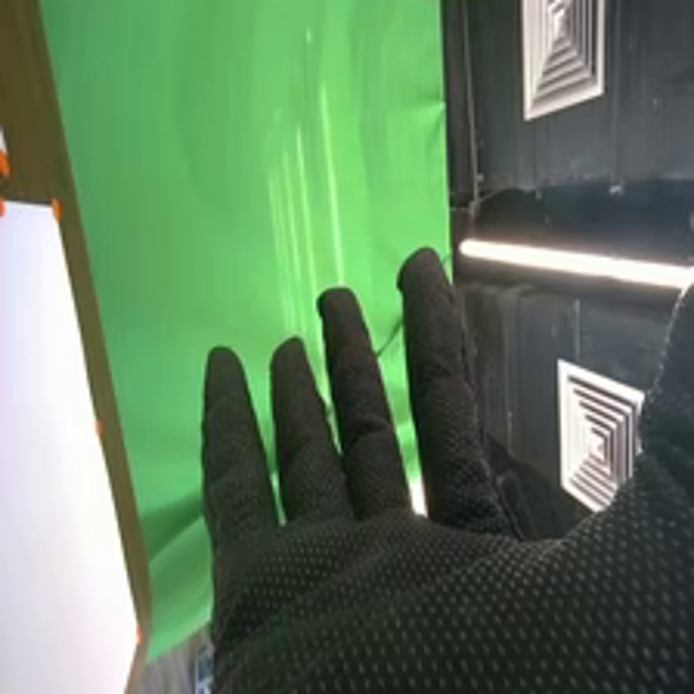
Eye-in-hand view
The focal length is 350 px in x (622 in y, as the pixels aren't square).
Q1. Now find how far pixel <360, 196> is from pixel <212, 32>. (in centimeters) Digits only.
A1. 51.2

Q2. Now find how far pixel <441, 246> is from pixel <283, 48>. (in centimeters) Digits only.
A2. 65.3

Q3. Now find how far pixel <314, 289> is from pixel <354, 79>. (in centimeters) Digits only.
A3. 41.0

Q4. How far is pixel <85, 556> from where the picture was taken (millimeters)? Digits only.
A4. 356

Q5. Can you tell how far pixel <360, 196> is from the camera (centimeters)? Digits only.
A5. 117.1

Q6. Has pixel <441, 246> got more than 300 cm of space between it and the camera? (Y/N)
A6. N

